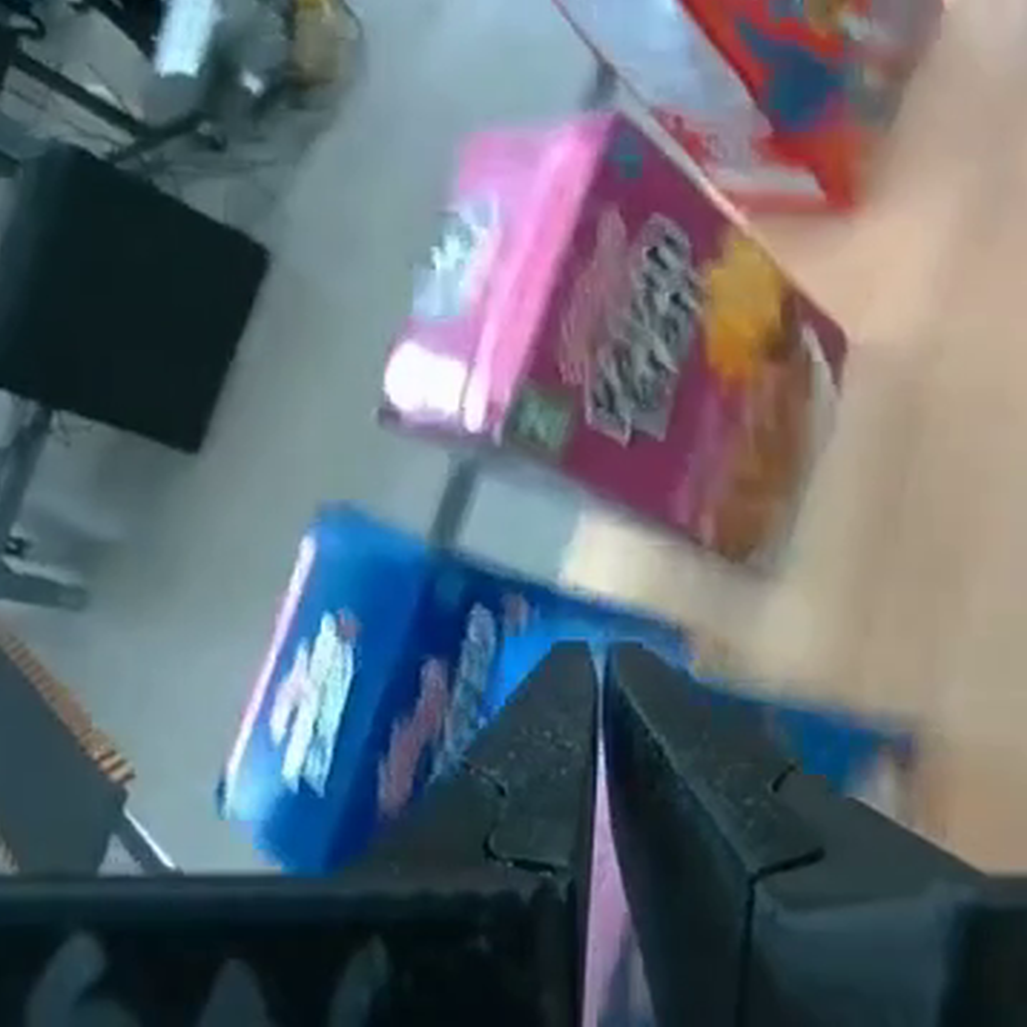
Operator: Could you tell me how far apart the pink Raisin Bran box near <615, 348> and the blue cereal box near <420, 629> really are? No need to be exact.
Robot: Just about 7 cm.
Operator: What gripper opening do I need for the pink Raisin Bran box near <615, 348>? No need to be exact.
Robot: I'd put it at 7 cm.
